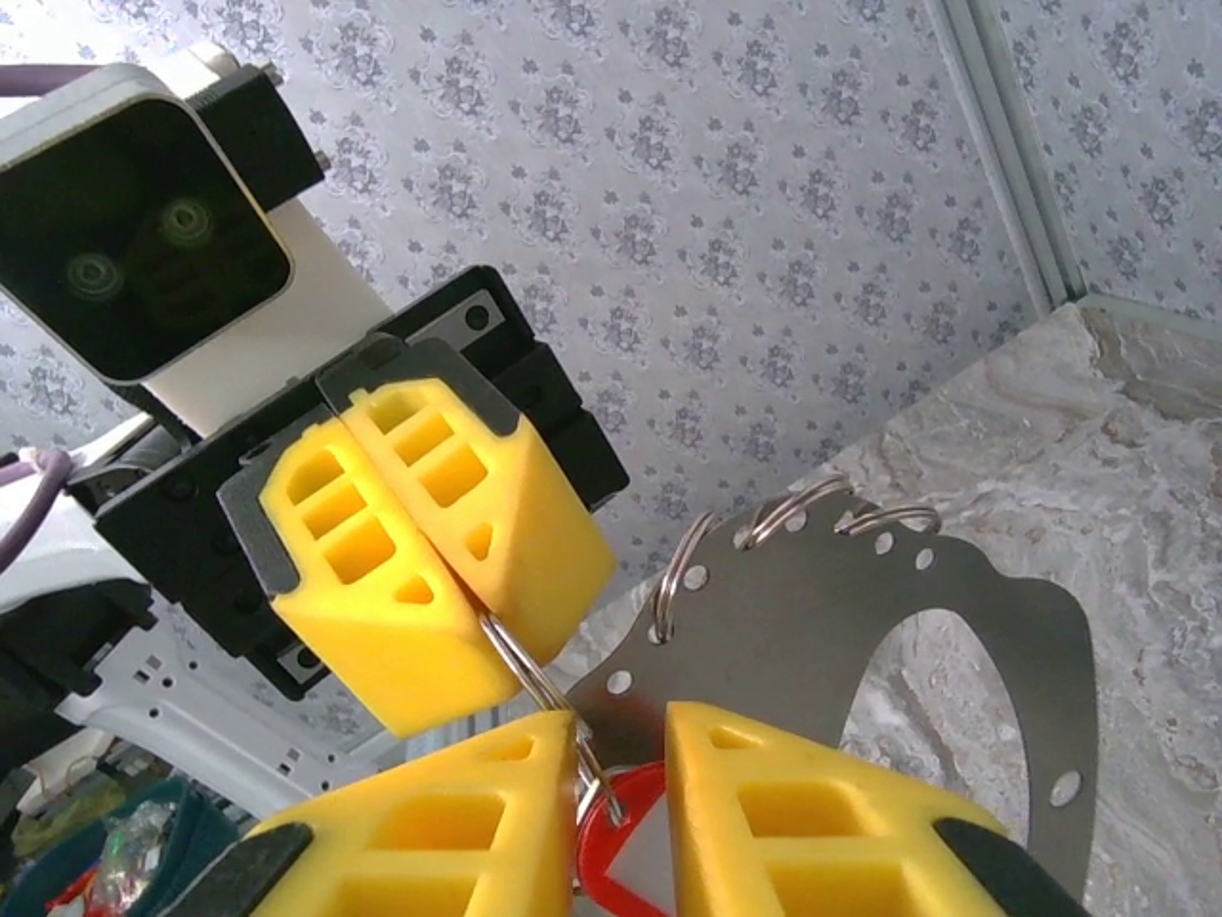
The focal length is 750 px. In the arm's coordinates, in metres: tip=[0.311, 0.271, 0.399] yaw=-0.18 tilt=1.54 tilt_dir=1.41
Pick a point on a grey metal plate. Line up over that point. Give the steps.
Grey metal plate: pixel (774, 644)
Going straight down, the gripper lands: below the image
Error right in the image ≈ 0.017 m
Error up in the image ≈ 0.031 m
Image right, in the arm's axes = (cos(yaw), sin(yaw)) = (cos(-0.18), sin(-0.18)) = (0.984, -0.179)
Image up, in the arm's axes = (-sin(yaw), cos(yaw)) = (0.179, 0.984)
Move = error right × image right + error up × image up = 0.017 × (0.984, -0.179) + 0.031 × (0.179, 0.984) = (0.022, 0.027) m
Target = tip + move = (0.311, 0.271) + (0.022, 0.027) = (0.333, 0.298) m
Length of the move = √(0.022² + 0.027²) = 0.035 m
Lined up before moving (within 0.02 m)? 0.035 ≥ 0.02, so no
